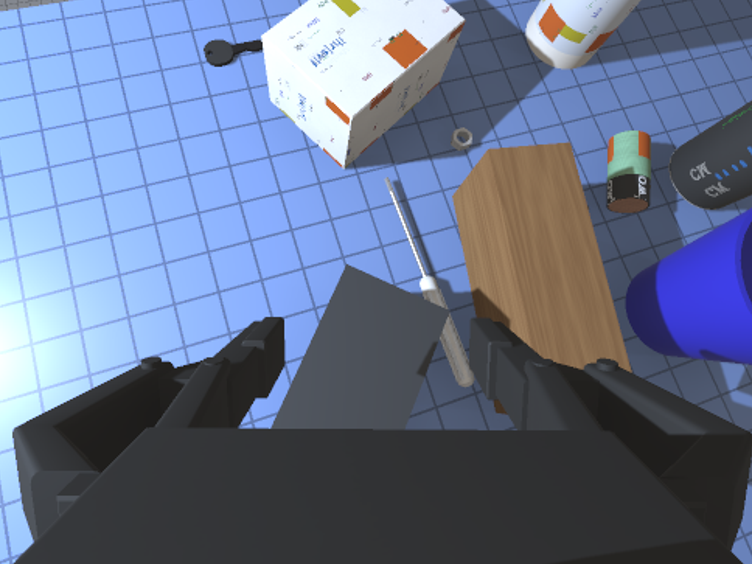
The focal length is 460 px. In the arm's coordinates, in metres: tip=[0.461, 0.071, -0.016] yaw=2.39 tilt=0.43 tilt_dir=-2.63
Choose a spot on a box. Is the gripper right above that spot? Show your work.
Box: at (359, 55)
Where the gripper would land: (360, 351)
Offset right in the picture: about -0.001 m
Offset up in the picture: about 0.163 m
Picture right, in the arm's axes = (cos(yaw), sin(yaw)) = (cos(2.39), sin(2.39)) = (-0.731, 0.683)
Picture up, in the arm's axes = (-sin(yaw), cos(yaw)) = (-0.683, -0.731)
Move = offset right * picture right + offset up * picture up = -0.001 * (-0.731, 0.683) + 0.163 * (-0.683, -0.731) = (-0.111, -0.120) m
Goal = tip + move = (0.461, 0.071) + (-0.111, -0.120) = (0.350, -0.049) m
Distance to move = sqrt((-0.111)^2 + (-0.120)^2) = 0.163 m
Lined up (within 0.02 m)? 0.163 >= 0.02, so no
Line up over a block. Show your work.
Block: at (364, 358)
Where the gripper would land: (360, 351)
Offset right in the picture: about 0.002 m
Offset up in the picture: about -0.002 m
Picture right, in the arm's axes = (cos(yaw), sin(yaw)) = (cos(2.39), sin(2.39)) = (-0.731, 0.683)
Picture up, in the arm's axes = (-sin(yaw), cos(yaw)) = (-0.683, -0.731)
Move = offset right * picture right + offset up * picture up = 0.002 * (-0.731, 0.683) + (-0.002) * (-0.683, -0.731) = (0.000, 0.003) m
Goal = tip + move = (0.461, 0.071) + (0.000, 0.003) = (0.461, 0.074) m
Distance to move = sqrt(0.000^2 + 0.003^2) = 0.003 m
Lined up before moving (within 0.02 m)? 0.003 < 0.02, so yes
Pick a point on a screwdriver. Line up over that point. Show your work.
Screwdriver: at (435, 294)
Where the gripper would land: (360, 351)
Offset right in the picture: about 0.053 m
Offset up in the picture: about 0.040 m
Picture right, in the arm's axes = (cos(yaw), sin(yaw)) = (cos(2.39), sin(2.39)) = (-0.731, 0.683)
Picture up, in the arm's axes = (-sin(yaw), cos(yaw)) = (-0.683, -0.731)
Move = offset right * picture right + offset up * picture up = 0.053 * (-0.731, 0.683) + 0.040 * (-0.683, -0.731) = (-0.066, 0.007) m
Goal = tip + move = (0.461, 0.071) + (-0.066, 0.007) = (0.395, 0.078) m
Distance to move = sqrt((-0.066)^2 + 0.007^2) = 0.066 m
Lined up before moving (within 0.02 m)? 0.066 >= 0.02, so no
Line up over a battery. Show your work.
Battery: at (628, 171)
Where the gripper would land: (360, 351)
Offset right in the picture: about 0.182 m
Offset up in the picture: about 0.124 m
Picture right, in the arm's axes = (cos(yaw), sin(yaw)) = (cos(2.39), sin(2.39)) = (-0.731, 0.683)
Picture up, in the arm's axes = (-sin(yaw), cos(yaw)) = (-0.683, -0.731)
Move = offset right * picture right + offset up * picture up = 0.182 * (-0.731, 0.683) + 0.124 * (-0.683, -0.731) = (-0.218, 0.034) m
Goal = tip + move = (0.461, 0.071) + (-0.218, 0.034) = (0.243, 0.105) m
Distance to move = sqrt((-0.218)^2 + 0.034^2) = 0.221 m
Lined up before moving (within 0.02 m)? 0.221 >= 0.02, so no
